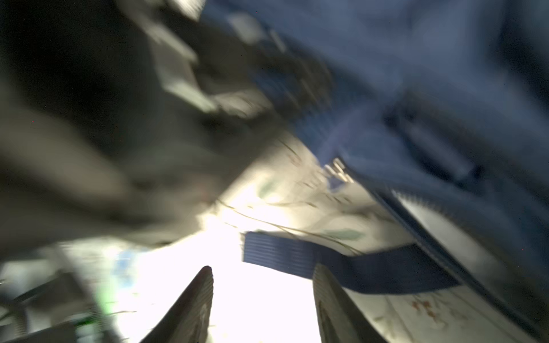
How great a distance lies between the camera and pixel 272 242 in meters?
0.172

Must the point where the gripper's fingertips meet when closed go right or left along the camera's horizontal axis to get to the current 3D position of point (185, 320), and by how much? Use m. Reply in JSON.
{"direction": "left", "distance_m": 0.024}

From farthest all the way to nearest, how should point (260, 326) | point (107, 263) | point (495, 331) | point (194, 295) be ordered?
point (107, 263) > point (260, 326) > point (495, 331) > point (194, 295)

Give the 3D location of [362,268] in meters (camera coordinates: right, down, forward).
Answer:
(0.071, 0.070, 0.140)

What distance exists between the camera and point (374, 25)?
0.300 ft

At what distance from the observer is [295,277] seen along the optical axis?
15.8 cm

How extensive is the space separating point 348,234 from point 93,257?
13.39 inches

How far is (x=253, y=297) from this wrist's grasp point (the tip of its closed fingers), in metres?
0.093

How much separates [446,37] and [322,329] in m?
0.126

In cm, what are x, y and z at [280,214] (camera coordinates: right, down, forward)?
(1.4, 4.1, 17.6)

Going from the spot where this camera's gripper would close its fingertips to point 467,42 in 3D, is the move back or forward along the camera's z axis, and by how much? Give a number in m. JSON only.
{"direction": "back", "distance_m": 0.020}

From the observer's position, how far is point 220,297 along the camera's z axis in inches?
7.11

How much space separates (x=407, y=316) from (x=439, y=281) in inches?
1.16

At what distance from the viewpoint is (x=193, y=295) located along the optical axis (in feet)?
0.225

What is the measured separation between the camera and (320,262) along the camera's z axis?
0.498 ft

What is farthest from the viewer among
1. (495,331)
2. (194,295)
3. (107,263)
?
(107,263)

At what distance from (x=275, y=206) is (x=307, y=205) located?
3.0cm

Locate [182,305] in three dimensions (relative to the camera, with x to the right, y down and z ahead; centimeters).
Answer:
(-2.7, 4.3, 6.3)

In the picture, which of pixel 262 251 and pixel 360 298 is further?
pixel 262 251

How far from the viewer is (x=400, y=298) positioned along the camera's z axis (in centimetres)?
12.8

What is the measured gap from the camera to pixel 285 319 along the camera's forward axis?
0.504 feet

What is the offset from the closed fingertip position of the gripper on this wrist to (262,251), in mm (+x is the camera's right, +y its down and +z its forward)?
(-2, 21, 79)

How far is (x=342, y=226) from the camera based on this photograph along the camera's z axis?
0.153 m

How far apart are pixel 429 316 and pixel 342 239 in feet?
0.205

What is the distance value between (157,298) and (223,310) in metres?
0.086

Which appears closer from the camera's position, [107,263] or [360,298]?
[360,298]

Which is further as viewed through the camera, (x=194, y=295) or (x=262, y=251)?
(x=262, y=251)
